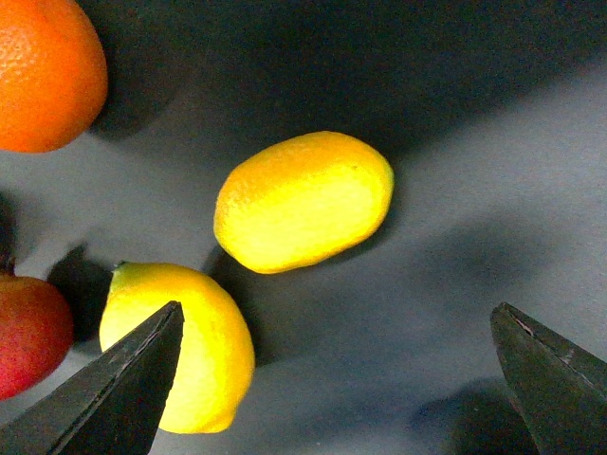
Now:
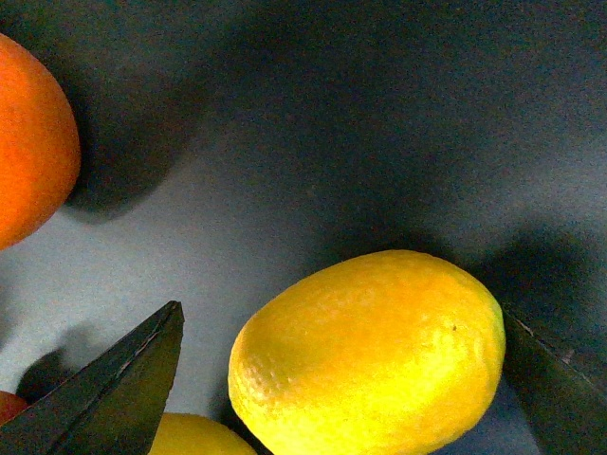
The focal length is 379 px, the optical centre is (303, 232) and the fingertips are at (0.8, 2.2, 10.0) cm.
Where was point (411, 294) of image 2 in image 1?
[332, 146]
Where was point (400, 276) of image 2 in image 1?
[328, 138]
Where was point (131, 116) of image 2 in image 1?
[148, 54]
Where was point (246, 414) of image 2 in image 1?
[222, 231]
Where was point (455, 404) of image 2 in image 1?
[352, 209]
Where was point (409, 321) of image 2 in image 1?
[328, 159]
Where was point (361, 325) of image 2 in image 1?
[300, 160]
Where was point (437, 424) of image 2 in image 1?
[340, 219]
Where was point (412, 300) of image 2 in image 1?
[332, 149]
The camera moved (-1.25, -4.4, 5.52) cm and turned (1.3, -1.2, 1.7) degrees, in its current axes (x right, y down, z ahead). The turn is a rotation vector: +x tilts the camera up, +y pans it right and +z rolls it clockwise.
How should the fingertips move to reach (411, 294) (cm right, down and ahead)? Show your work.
Same point in image 1: (332, 146)
Lens distortion: small
With the camera's turn undone = (332, 146) rotated by (-1.3, 1.2, -1.7) degrees = (337, 154)
Shift in y = 154 - 294 = -140 px
Pixels from centre = 154 - 232 = -78 px
Depth = (focal length × move down - pixels from centre × move ahead) / shift = (379 × (-4.4) - (-78) × 5.52) / (-140) = (-1667.6 - (-430.56)) / (-140) = -1237.04 / (-140) = 8.8 cm
Right of the camera = (x - centre x) × depth / focal length = (411 - 303) × 8.8 / 379 = 2.5 cm
Down from the camera = (y - centre y) × depth / focal length = (294 - 232) × 8.8 / 379 = 1.4 cm
From the fingertips = (right, down, depth) - fingertips = (2.5, 1.4, 8.8) - (0.8, 2.2, 10.0) = (1.7, -0.8, -1.2) cm
Between the fingers? maybe
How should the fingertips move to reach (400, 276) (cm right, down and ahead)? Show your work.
Same point in image 1: (328, 138)
Lens distortion: small
With the camera's turn undone = (328, 138) rotated by (-1.3, 1.2, -1.7) degrees = (333, 146)
Shift in y = 146 - 276 = -130 px
Pixels from centre = 146 - 232 = -86 px
Depth = (focal length × move down - pixels from centre × move ahead) / shift = (379 × (-4.4) - (-86) × 5.52) / (-130) = (-1667.6 - (-474.72)) / (-130) = -1192.88 / (-130) = 9.2 cm
Right of the camera = (x - centre x) × depth / focal length = (400 - 303) × 9.2 / 379 = 2.4 cm
Down from the camera = (y - centre y) × depth / focal length = (276 - 232) × 9.2 / 379 = 1.1 cm
From the fingertips = (right, down, depth) - fingertips = (2.4, 1.1, 9.2) - (0.8, 2.2, 10.0) = (1.6, -1.1, -0.8) cm
Between the fingers? maybe
